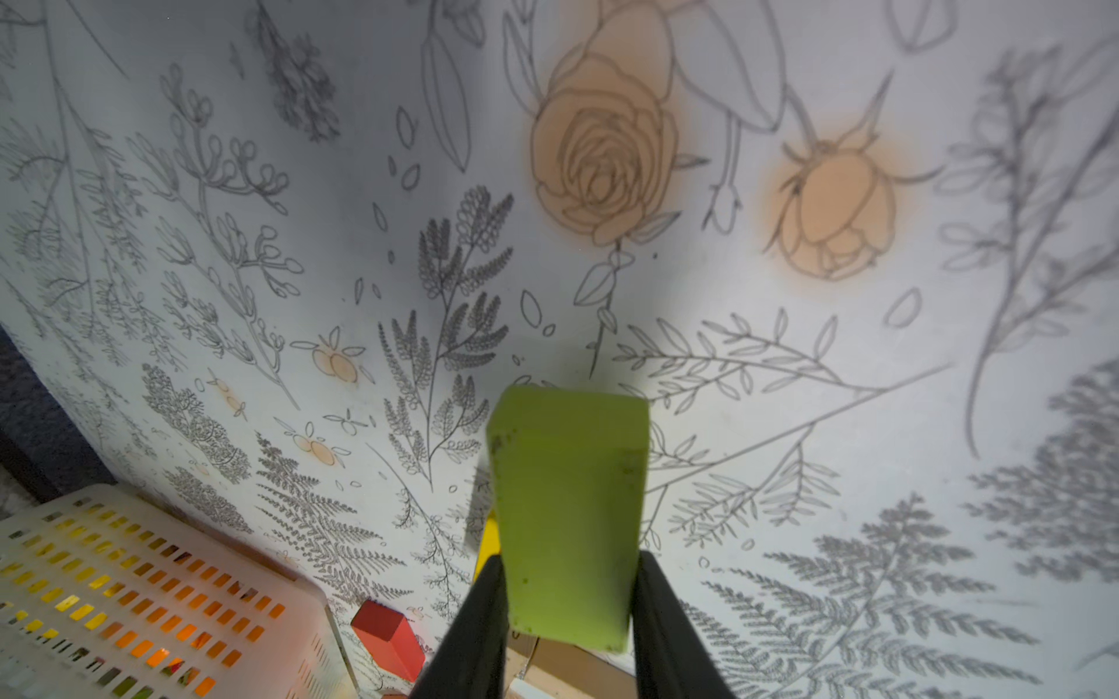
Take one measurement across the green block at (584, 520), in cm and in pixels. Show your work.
Real size ~ 2.8 cm
Edge pixels: (497, 512), (639, 525)
Size in pixels = sqrt((639 - 497)**2 + (525 - 512)**2) = 143 px
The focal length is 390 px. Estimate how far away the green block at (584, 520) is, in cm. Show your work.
Distance = focal length * real size / size in pixels = 390 * 2.8 / 143 = 7.6 cm
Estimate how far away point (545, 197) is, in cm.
8.0
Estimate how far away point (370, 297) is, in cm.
11.2
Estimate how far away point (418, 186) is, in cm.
8.9
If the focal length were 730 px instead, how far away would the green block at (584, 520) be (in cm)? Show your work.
Distance = focal length * real size / size in pixels = 730 * 2.8 / 143 = 14.3 cm
